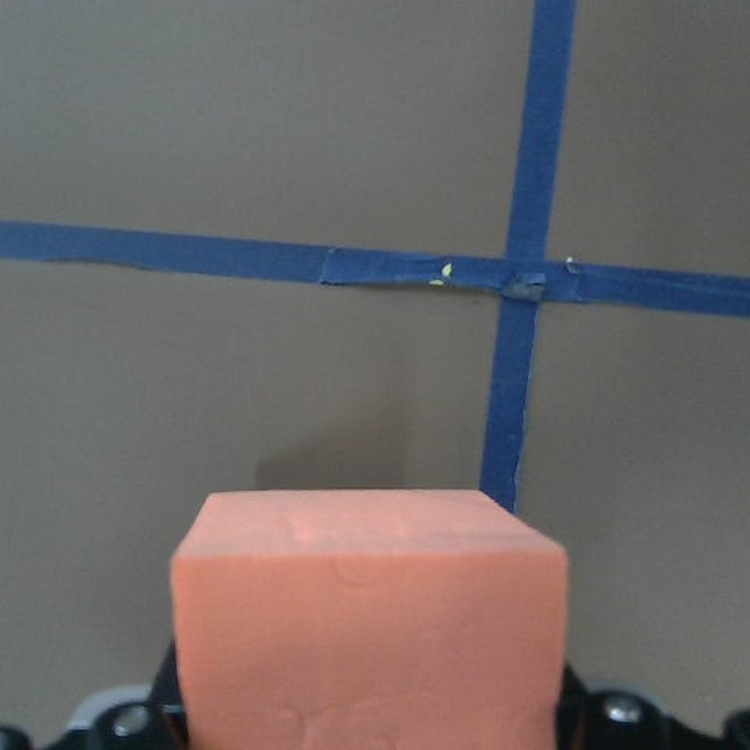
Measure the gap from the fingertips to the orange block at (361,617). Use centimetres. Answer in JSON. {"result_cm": 4.2}
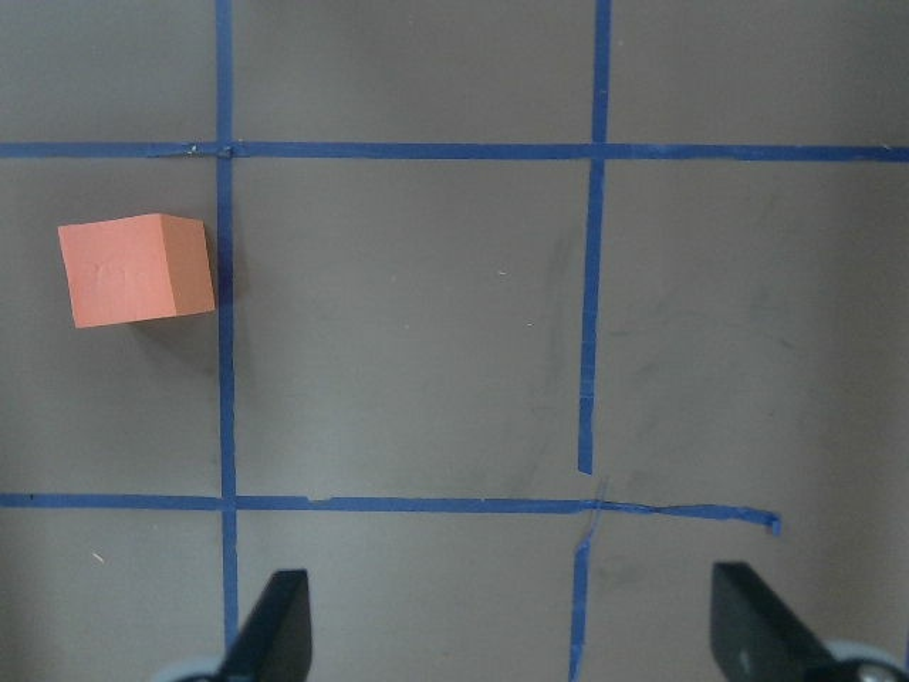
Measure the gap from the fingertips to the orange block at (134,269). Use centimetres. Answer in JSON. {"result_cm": 30.8}
